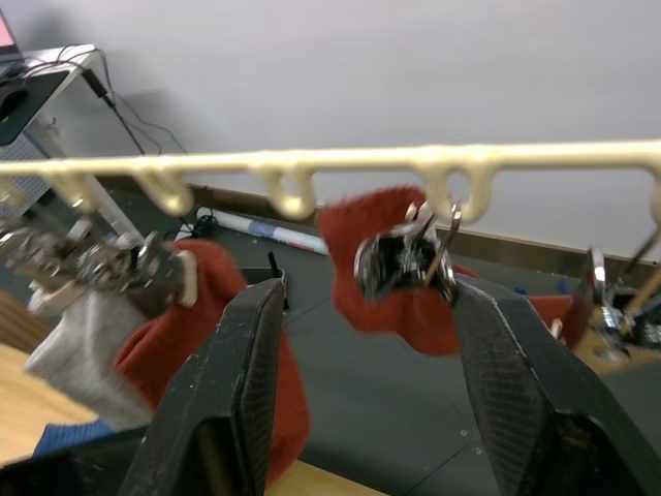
Input: hey which is further back, the light grey sock at pixel (x=77, y=346) or point (x=58, y=143)
Output: Of the light grey sock at pixel (x=77, y=346) and point (x=58, y=143), the one farther from the camera is point (x=58, y=143).
Input: Pick the nearer of point (x=222, y=225) and point (x=256, y=326).
Output: Of the two, point (x=222, y=225) and point (x=256, y=326), the one nearest the camera is point (x=256, y=326).
Input: Given point (x=480, y=310) and point (x=234, y=403), return the one farther from the camera.
Output: Of the pair point (x=480, y=310) and point (x=234, y=403), the one farther out is point (x=480, y=310).
Input: How far is the light grey sock at pixel (x=77, y=346) away from point (x=412, y=238) in cm?
Output: The straight-line distance between the light grey sock at pixel (x=77, y=346) and point (x=412, y=238) is 14.8 cm.
Input: I'd like the distance from the camera to point (x=413, y=283). Report lengths in cm.
Output: From where the picture was taken, point (x=413, y=283) is about 10.0 cm away.
